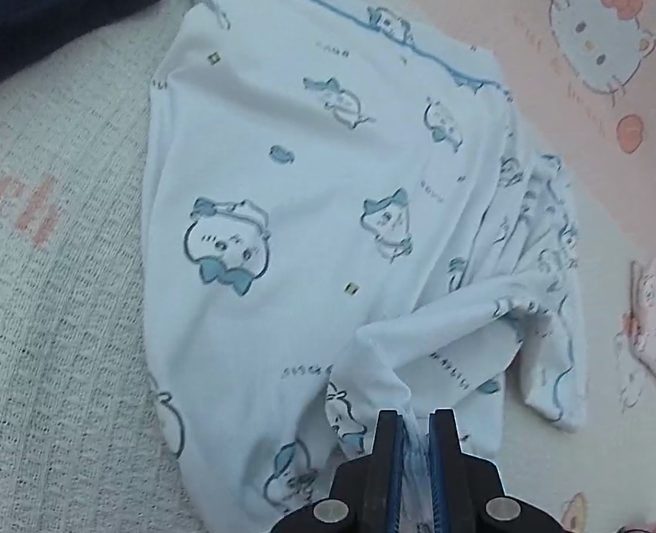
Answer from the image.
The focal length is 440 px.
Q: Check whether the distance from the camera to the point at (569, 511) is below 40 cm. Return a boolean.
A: True
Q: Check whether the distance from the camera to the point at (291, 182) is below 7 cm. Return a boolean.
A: False
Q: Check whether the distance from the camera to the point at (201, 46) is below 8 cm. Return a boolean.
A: False
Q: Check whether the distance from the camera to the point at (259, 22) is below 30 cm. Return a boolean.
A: True
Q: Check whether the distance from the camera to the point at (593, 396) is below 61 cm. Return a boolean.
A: True
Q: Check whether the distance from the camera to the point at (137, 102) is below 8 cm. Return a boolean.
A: False
